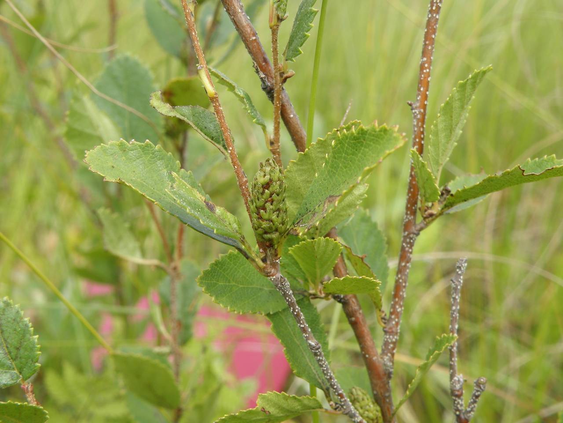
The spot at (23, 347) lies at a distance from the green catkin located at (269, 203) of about 6 centimetres.
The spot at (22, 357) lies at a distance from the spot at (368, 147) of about 8 centimetres.
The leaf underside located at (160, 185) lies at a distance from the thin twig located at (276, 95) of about 3 centimetres.
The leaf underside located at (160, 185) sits 17 centimetres from the camera.
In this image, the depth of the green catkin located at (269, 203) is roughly 16 centimetres.
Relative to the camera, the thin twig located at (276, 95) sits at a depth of 17 centimetres.
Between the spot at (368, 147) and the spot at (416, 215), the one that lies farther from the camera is the spot at (416, 215).
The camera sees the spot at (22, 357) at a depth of 18 centimetres.
